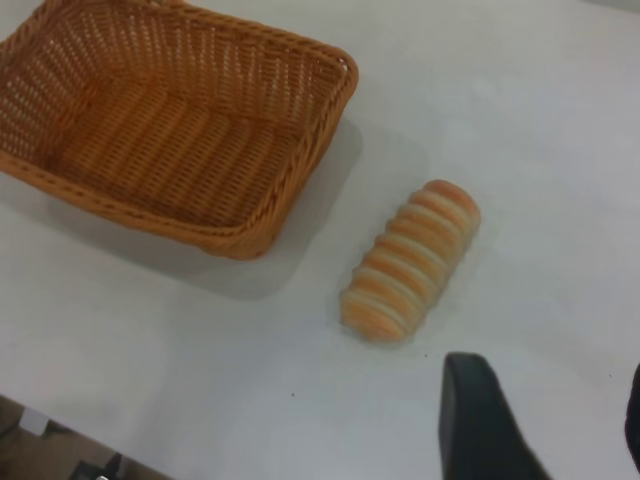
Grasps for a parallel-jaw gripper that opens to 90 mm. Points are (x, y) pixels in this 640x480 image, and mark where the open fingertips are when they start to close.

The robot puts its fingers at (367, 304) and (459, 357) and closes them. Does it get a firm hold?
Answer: No

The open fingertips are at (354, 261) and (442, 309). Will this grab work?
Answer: Yes

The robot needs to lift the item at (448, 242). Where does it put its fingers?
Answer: [[365, 241], [459, 291]]

